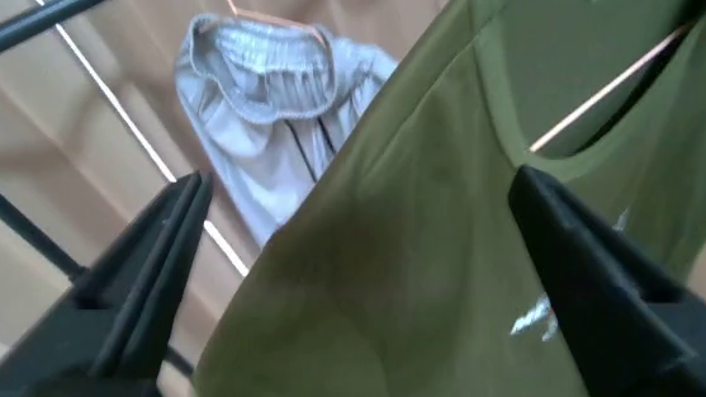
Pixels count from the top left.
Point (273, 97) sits 515mm from the camera.
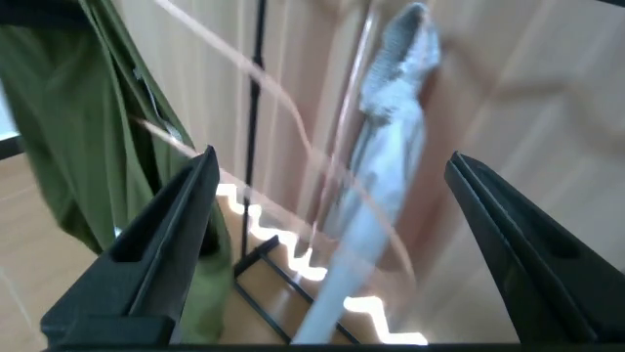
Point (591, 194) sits 509mm from the camera.
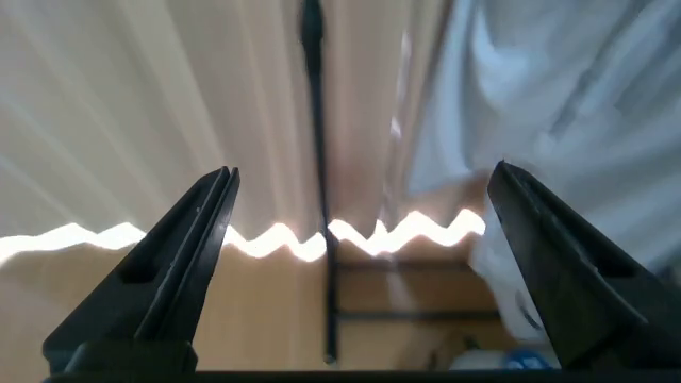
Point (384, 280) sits 1075mm from the camera.
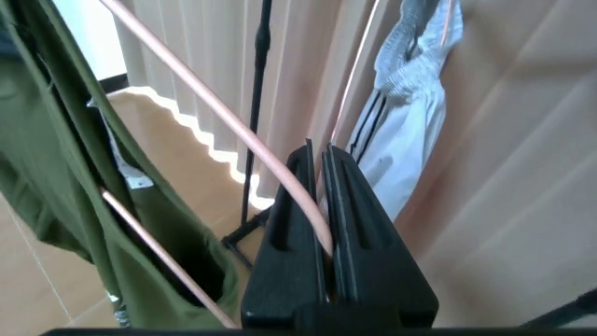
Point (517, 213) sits 593mm from the camera.
